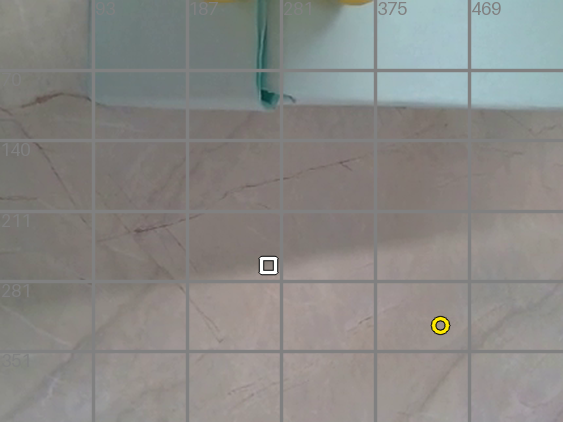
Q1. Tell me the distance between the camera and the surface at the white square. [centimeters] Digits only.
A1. 22

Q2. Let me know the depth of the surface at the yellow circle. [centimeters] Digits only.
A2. 29

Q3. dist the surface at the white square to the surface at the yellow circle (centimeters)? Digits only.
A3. 13

